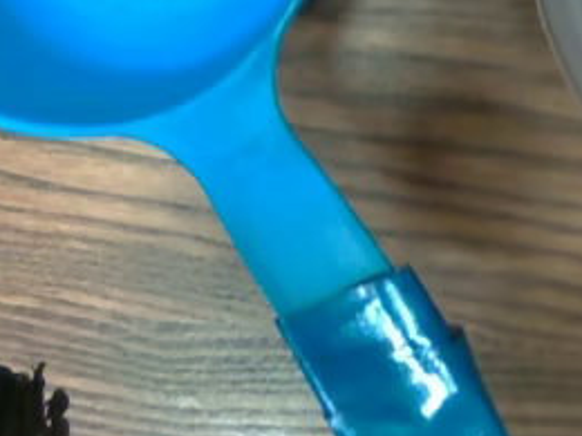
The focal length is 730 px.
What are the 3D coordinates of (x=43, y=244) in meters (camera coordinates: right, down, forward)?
(-0.057, 0.006, 0.174)

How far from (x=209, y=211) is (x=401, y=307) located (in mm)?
66

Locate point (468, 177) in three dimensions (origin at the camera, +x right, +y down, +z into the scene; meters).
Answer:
(0.038, -0.009, 0.153)

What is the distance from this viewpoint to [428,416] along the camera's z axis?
114 mm

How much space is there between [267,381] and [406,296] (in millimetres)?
74

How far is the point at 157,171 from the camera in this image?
16.4cm

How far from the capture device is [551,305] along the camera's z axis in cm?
15.9

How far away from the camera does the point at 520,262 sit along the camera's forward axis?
15.7 centimetres

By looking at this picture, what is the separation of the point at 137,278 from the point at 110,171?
2.6 cm

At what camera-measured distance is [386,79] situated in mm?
149

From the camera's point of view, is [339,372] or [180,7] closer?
[339,372]

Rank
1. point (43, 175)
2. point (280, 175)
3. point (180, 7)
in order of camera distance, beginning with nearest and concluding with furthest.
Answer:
point (280, 175)
point (180, 7)
point (43, 175)

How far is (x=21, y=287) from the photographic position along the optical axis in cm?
17.8

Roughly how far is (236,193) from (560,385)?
0.320 feet

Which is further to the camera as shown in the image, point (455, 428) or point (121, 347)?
point (121, 347)

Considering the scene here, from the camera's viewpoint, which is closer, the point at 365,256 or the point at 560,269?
the point at 365,256

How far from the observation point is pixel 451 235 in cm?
15.8

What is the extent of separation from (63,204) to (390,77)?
0.080 meters

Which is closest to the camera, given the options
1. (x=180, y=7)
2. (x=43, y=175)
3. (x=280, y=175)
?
(x=280, y=175)

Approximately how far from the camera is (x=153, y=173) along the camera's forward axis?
0.538 feet

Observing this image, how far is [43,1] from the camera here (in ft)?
0.477

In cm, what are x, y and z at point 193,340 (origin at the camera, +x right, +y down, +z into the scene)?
(-2.2, 2.8, 17.6)
